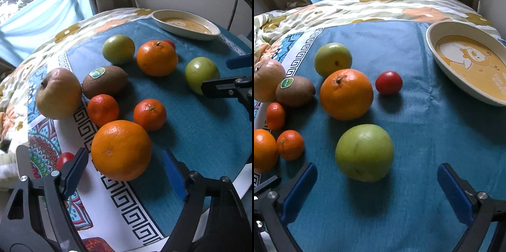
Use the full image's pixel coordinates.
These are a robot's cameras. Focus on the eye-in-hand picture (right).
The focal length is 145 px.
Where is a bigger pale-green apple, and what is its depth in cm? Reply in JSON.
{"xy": [364, 152], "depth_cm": 10.8}
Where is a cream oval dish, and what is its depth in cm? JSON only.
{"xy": [451, 71], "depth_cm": 14.6}
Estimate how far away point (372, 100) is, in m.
0.16
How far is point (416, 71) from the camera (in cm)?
19.4
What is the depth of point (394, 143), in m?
0.16
